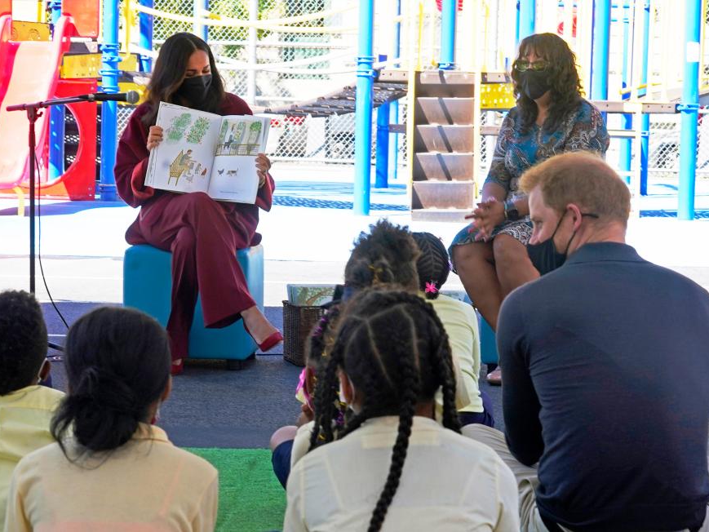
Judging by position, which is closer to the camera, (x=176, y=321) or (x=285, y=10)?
(x=176, y=321)

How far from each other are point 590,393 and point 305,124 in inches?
773

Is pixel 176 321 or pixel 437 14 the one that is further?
pixel 437 14

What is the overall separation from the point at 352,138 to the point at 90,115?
8.97 meters

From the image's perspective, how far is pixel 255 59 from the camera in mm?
20628

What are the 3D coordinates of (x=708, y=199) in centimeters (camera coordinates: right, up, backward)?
(547, 103, -1635)

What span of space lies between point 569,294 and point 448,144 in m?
10.0

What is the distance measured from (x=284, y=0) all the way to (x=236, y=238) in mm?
17825

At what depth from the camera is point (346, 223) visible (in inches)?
445

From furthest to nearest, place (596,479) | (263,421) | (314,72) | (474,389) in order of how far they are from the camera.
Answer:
(314,72) > (263,421) > (474,389) > (596,479)

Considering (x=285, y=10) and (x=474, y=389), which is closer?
(x=474, y=389)

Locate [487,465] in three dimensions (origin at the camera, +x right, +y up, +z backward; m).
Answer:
(0.22, -0.34, -1.78)

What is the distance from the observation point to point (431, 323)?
1.82 m

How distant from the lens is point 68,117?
1558 cm

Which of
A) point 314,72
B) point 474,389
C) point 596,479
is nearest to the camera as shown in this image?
point 596,479

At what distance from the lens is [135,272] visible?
485 centimetres

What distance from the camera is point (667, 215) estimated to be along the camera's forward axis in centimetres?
1336

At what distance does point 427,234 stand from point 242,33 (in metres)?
19.5

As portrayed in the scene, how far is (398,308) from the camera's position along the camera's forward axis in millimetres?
1809

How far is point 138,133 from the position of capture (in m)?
4.93

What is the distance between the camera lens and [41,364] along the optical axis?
234 cm

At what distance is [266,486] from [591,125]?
84.6 inches

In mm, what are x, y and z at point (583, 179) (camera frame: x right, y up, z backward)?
(538, 202, -2484)
